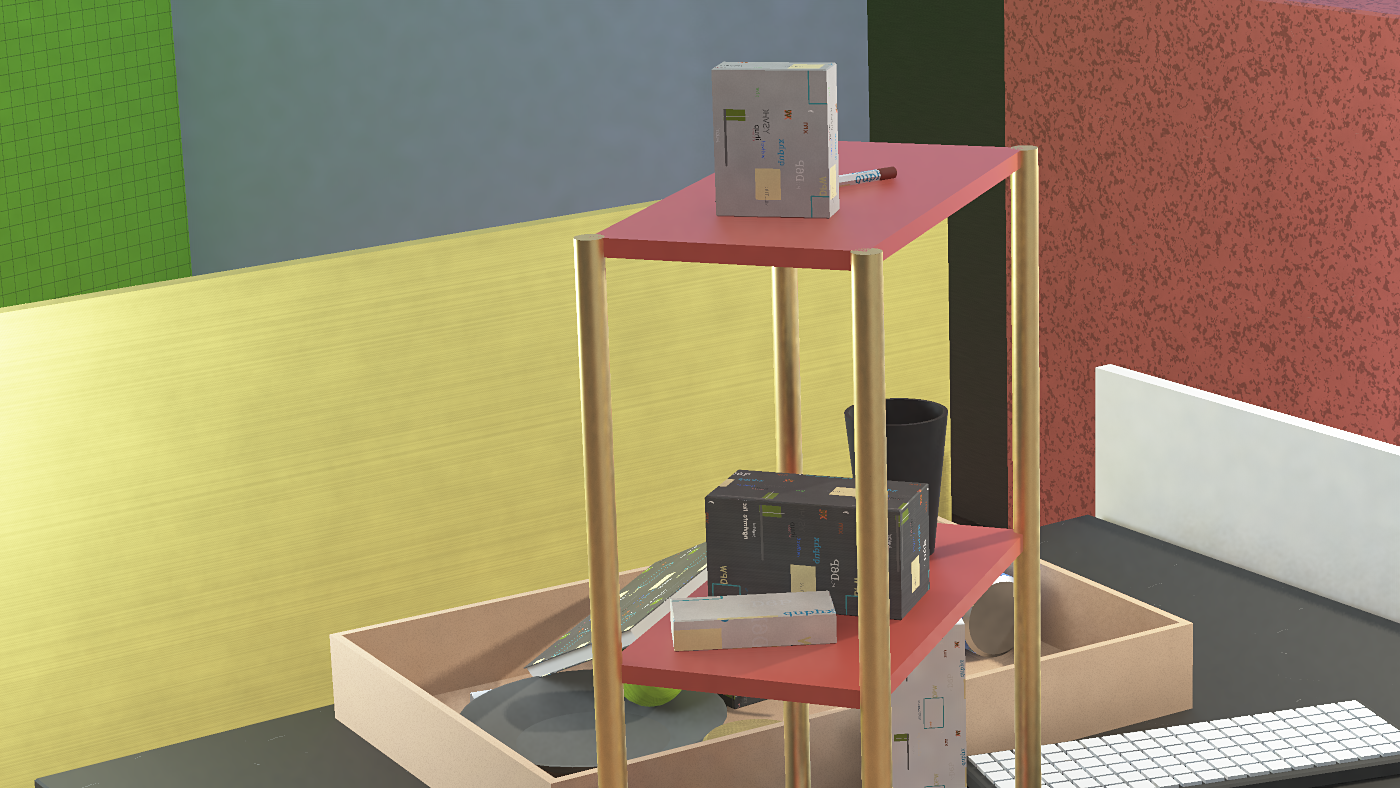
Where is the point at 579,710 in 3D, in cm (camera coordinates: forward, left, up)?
(255.4, 10.1, -26.6)

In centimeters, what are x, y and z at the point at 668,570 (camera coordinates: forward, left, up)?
(255.5, 2.6, -14.8)

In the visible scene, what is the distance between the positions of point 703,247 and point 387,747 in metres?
0.845

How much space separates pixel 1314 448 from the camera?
9.183ft

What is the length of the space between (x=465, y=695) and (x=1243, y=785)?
0.678 meters

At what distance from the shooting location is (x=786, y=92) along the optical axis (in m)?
1.815

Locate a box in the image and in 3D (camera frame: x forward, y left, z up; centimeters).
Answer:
(775, 139), at (182.4, -4.5, 15.3)

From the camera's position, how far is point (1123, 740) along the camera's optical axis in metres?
2.424

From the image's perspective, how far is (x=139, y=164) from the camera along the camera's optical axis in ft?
21.586

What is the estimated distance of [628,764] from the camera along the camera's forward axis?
7.401 ft

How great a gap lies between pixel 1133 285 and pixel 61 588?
5.758ft

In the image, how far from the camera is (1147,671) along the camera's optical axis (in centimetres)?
249.9

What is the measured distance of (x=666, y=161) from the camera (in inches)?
229.85

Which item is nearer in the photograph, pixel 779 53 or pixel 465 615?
pixel 465 615

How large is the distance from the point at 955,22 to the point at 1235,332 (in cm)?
116.5

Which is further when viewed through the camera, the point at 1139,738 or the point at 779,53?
the point at 779,53

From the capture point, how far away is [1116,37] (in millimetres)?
3948

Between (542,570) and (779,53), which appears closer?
(542,570)
